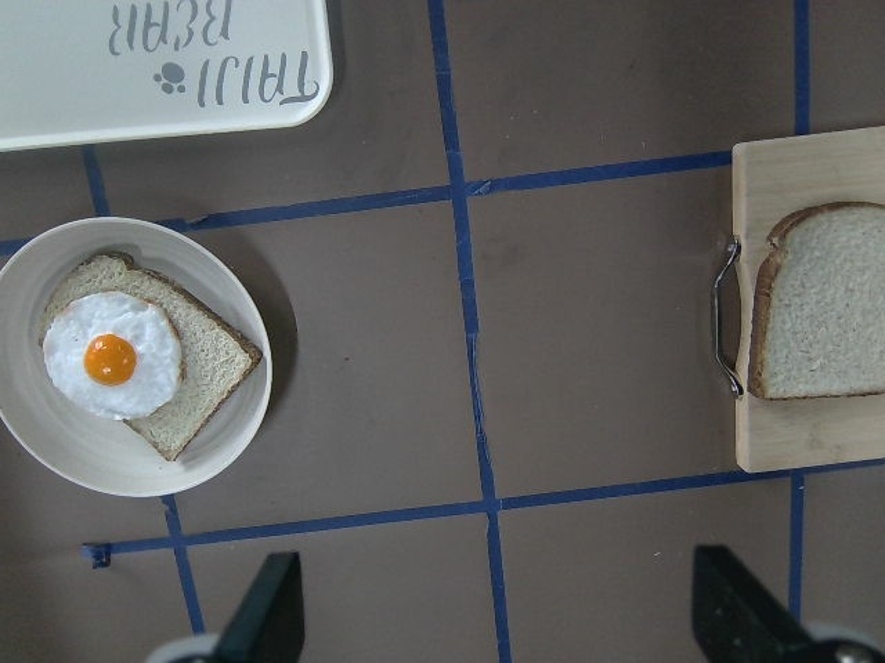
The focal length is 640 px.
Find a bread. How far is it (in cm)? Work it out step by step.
Location: (819, 300)
Edge pixels: (816, 207), (816, 397)
Span in pixels = 397 - 207 = 190 px
Actual span ≈ 13.2 cm
Depth = focal length × actual span / span in pixels = 640 × 13.2 / 190 = 44.5 cm
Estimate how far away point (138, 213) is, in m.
0.441
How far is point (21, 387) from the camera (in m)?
0.454
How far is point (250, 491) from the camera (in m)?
0.490
